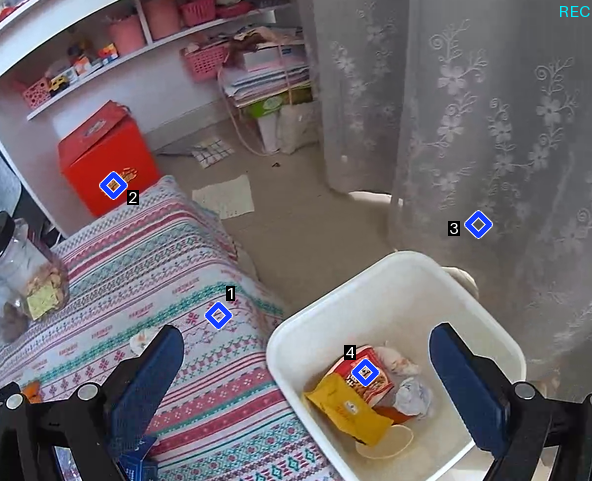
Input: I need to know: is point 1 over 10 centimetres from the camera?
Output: Yes.
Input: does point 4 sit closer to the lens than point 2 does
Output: Yes.
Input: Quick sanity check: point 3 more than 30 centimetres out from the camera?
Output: Yes.
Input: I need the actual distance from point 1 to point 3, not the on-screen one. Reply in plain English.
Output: The actual distance between point 1 and point 3 is close to 45.2 centimetres.
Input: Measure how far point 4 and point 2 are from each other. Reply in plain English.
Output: The straight-line distance between point 4 and point 2 is 82.4 centimetres.
